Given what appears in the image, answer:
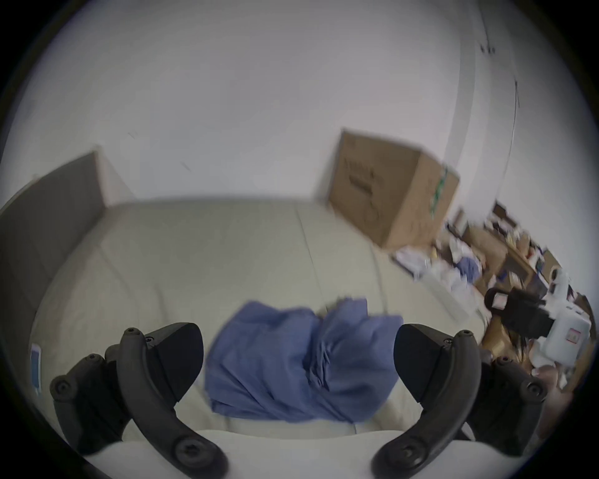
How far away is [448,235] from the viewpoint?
109.0cm

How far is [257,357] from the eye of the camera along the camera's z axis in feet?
1.01

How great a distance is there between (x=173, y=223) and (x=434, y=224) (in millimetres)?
1386

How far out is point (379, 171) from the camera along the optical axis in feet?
2.57

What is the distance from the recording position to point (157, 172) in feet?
2.41

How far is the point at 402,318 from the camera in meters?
0.43

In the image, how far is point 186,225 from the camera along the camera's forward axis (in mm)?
648

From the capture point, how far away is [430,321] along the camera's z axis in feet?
1.51

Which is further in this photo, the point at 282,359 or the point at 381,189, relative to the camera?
the point at 381,189

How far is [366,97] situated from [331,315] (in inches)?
51.59

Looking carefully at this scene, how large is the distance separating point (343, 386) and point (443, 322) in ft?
1.57

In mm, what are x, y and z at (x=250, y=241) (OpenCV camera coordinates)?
(-184, 6, 646)

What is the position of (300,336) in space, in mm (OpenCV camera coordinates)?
(2, 216, 362)

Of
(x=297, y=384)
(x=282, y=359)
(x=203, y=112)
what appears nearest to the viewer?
(x=297, y=384)

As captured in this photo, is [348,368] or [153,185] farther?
[153,185]

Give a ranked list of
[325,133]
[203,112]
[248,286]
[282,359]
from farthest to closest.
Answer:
[325,133]
[203,112]
[248,286]
[282,359]

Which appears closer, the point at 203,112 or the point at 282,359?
the point at 282,359

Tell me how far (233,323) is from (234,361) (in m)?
0.09

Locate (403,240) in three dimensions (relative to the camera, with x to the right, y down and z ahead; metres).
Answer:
(0.538, 0.002, 0.825)

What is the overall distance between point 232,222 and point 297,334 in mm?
553

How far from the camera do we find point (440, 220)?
888 millimetres

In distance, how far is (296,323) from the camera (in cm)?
37.5

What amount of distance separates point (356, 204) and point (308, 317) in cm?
75.5
